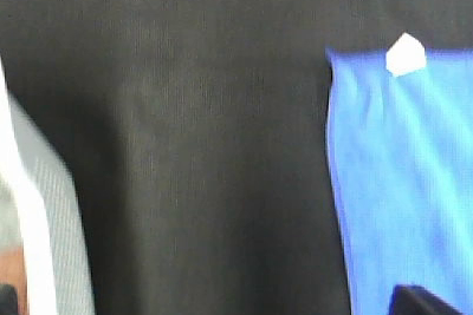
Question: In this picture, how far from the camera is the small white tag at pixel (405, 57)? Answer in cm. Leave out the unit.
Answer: 44.4

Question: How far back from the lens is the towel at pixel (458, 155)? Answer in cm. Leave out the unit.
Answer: 42.6

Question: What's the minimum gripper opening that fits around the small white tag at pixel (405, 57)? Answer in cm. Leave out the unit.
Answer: 3.3

